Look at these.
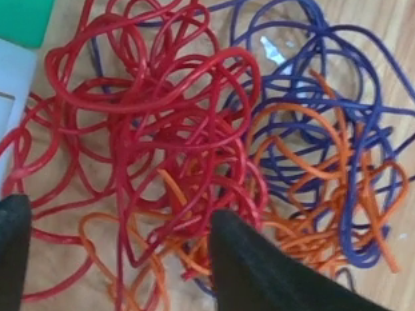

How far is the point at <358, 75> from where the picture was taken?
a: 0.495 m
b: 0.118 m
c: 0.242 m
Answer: c
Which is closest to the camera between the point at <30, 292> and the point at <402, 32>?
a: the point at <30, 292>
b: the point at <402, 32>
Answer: a
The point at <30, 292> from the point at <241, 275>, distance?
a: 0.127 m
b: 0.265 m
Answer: a
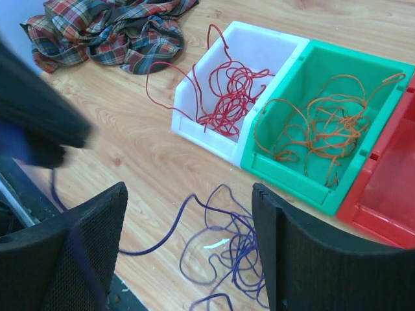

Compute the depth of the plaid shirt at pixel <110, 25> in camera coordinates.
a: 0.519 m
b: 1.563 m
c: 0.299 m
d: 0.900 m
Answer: a
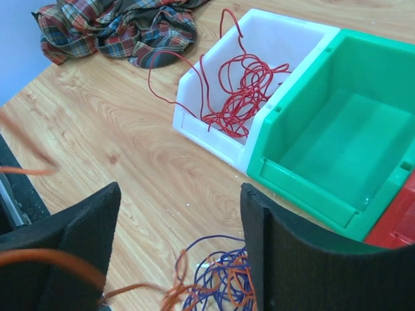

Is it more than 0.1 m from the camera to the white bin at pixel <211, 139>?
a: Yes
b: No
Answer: a
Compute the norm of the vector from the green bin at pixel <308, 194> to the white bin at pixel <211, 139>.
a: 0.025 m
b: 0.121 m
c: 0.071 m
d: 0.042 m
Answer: b
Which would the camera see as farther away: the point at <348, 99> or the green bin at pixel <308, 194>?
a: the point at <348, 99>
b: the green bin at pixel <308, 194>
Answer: a
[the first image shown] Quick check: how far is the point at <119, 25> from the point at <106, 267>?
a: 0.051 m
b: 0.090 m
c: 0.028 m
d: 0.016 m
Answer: b
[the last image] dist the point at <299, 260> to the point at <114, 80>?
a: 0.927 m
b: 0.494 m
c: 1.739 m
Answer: b
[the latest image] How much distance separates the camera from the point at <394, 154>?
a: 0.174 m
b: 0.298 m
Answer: b
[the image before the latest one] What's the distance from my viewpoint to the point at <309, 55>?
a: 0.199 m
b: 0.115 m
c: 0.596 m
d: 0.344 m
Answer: d
